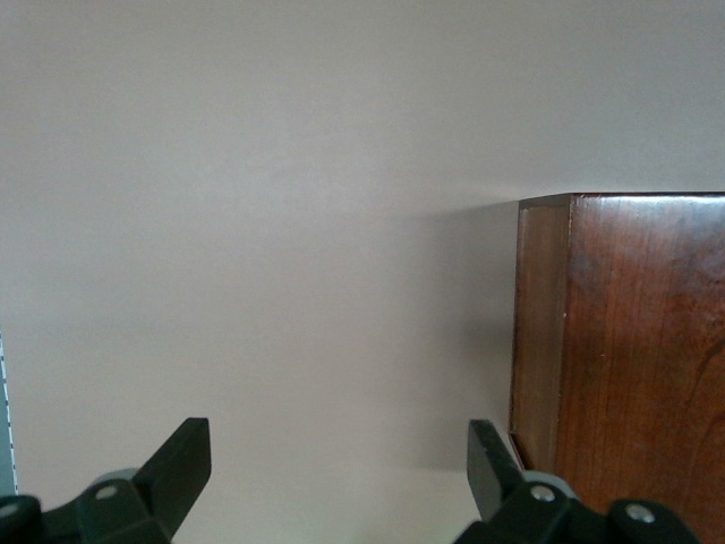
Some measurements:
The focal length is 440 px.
farther from viewpoint pixel (596,270) vs pixel (478,333) - Pixel (478,333)
viewer distance to the box at (634,364) - 16.2 inches
the box at (634,364) ↔ pixel (478,333) distance - 9.6 inches
pixel (325,54) depth value - 24.1 inches
pixel (360,149) depth - 24.6 inches
depth reading for pixel (279,366) - 26.8 inches
